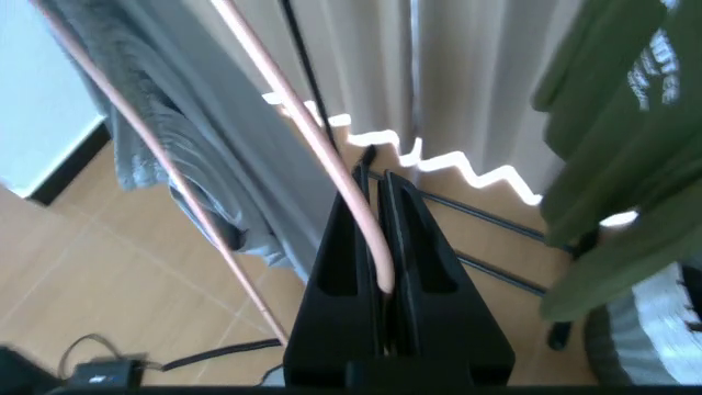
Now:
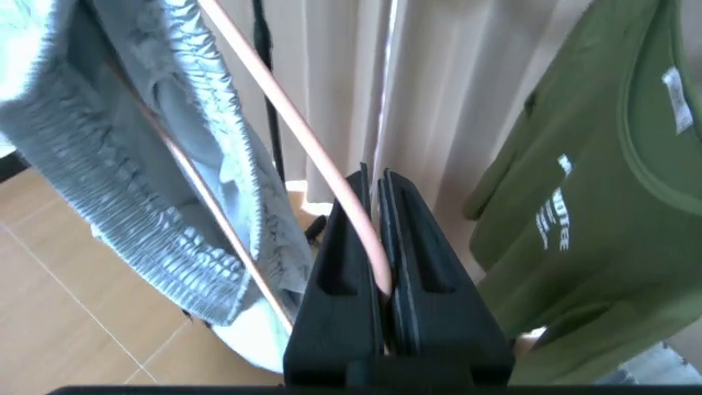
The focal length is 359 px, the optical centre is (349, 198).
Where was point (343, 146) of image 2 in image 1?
[378, 64]
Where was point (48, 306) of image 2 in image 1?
[146, 277]
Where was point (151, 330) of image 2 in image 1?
[237, 283]
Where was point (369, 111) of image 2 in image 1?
[398, 16]
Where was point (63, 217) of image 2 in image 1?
[133, 199]
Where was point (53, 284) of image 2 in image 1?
[144, 258]
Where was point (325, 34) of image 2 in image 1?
out of view
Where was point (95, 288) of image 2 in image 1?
[179, 255]
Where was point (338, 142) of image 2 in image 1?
[372, 62]
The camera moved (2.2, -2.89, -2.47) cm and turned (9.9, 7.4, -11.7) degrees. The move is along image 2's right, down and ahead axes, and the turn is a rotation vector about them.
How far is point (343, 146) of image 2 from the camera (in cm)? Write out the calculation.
Same point in image 1: (378, 64)
Lens distortion: small
Corrected for the turn = (378, 64) rotated by (-9.9, -7.4, 11.7) degrees = (351, 135)
Shift in y = 135 − 146 = -11 px
Pixels from centre = 135 − 198 = -63 px
Depth = (focal length × move down − pixels from centre × move ahead) ÷ shift = (359 × (-2.89) − (-63) × (-2.47)) ÷ (-11) = (-1037.51 − 155.61) ÷ (-11) = -1193.12 ÷ (-11) = 108.5 cm
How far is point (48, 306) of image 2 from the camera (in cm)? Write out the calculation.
Same point in image 1: (146, 277)
Lens distortion: small
Corrected for the turn = (146, 277) rotated by (-9.9, -7.4, 11.7) degrees = (47, 300)
Shift in y = 300 − 306 = -6 px, too small to triangulate
Depth by eye ≈ 117.9 cm
